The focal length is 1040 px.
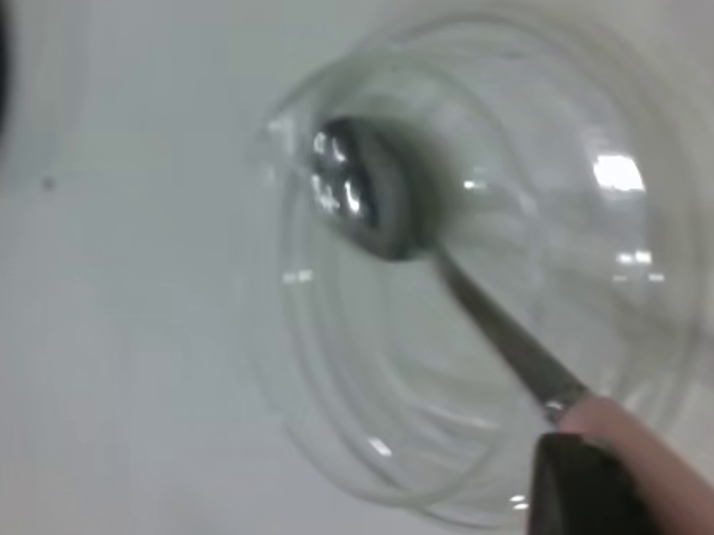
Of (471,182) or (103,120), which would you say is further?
(103,120)

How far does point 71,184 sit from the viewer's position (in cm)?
30.2

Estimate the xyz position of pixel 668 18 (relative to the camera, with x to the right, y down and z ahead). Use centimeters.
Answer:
(4.4, -3.6, 15.4)

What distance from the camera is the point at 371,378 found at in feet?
0.687

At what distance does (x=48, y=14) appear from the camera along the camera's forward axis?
0.303 metres

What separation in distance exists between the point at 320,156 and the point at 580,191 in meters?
0.063

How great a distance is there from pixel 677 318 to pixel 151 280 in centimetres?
15.2

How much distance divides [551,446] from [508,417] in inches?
2.43

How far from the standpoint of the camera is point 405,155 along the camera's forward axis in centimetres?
19.5

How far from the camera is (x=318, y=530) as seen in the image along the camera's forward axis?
8.97 inches

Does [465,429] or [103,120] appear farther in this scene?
[103,120]

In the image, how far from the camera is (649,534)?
10.2cm

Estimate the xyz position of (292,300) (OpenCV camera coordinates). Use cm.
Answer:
(-1.4, 0.7, 22.6)

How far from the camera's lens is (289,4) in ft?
0.713

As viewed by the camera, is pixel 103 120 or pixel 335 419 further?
pixel 103 120

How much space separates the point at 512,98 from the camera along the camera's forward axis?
0.176 meters

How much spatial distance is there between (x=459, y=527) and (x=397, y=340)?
0.117 ft
